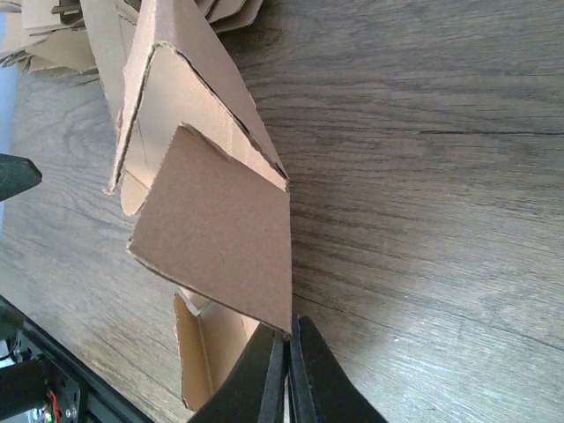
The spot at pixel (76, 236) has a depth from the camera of 45.3 cm.
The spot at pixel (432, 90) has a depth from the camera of 20.6 cm.
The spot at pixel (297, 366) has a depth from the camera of 6.9 cm.
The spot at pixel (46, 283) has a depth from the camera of 50.0 cm.
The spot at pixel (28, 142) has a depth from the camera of 55.6 cm.
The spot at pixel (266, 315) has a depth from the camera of 7.8 cm.
